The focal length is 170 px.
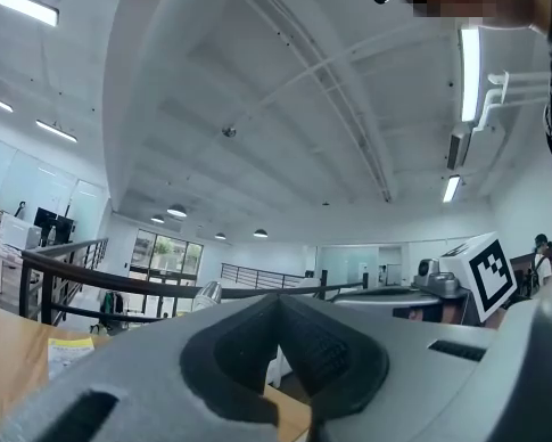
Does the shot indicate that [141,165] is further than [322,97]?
Yes

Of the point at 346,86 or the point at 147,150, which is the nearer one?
the point at 346,86

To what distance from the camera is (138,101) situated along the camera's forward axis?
2259mm

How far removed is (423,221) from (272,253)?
547.8cm

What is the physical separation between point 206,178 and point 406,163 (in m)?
5.447

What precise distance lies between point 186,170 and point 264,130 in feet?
9.888

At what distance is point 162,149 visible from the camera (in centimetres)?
389.5

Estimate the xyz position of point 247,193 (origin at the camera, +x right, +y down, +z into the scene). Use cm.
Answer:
(-98.2, -95.9, 580.4)

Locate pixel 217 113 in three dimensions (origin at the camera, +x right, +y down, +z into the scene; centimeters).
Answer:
(-109.3, -200.1, 277.6)

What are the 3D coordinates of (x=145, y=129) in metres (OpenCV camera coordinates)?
(-2.867, -1.960, 2.914)

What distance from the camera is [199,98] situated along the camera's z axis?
2445mm

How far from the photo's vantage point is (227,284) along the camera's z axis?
7.372m

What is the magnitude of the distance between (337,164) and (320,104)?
1.758 meters

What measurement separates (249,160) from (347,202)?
3.627m

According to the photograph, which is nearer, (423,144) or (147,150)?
(423,144)

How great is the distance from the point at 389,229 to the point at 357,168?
94.20 inches

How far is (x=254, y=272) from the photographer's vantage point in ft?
23.342

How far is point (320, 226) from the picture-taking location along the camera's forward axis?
19.946 feet

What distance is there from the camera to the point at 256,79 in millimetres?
2037

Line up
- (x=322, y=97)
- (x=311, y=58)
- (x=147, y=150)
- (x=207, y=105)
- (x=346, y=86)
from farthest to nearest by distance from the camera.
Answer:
(x=147, y=150), (x=207, y=105), (x=322, y=97), (x=346, y=86), (x=311, y=58)

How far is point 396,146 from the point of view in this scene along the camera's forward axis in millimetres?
2744

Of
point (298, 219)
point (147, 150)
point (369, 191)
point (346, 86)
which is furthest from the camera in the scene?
point (298, 219)

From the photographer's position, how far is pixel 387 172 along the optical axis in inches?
131.63
